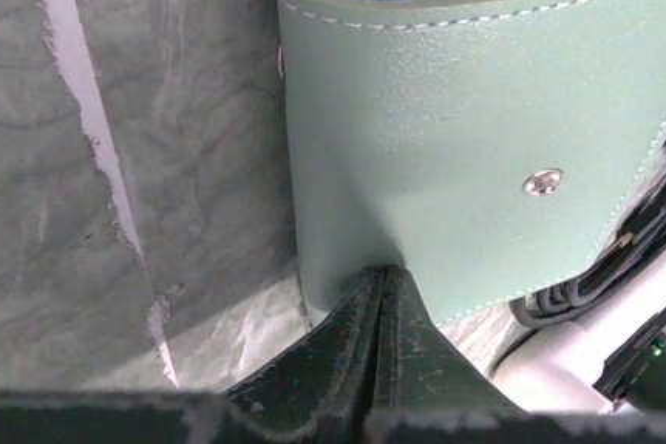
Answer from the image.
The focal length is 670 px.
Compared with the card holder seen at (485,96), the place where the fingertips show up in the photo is lower.
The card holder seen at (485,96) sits 11.0cm from the camera.
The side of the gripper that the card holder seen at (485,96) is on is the right.
